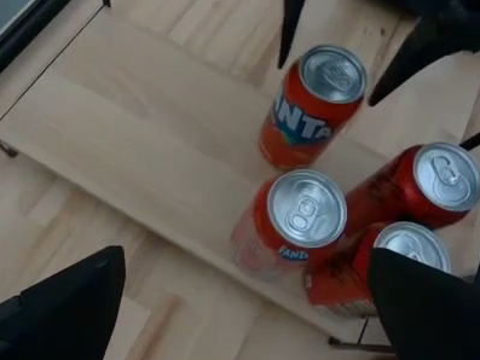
<question>Sliding the red cola can near (422, 190) away from the canned beverage near (317, 103)? Push it right or left, as the camera sees it?</question>
<answer>right</answer>
<question>Tapping the red cola can near (422, 190) on its left side as the camera sees it: will that move the red cola can near (422, 190) away from the canned beverage near (317, 103)?</question>
<answer>yes</answer>
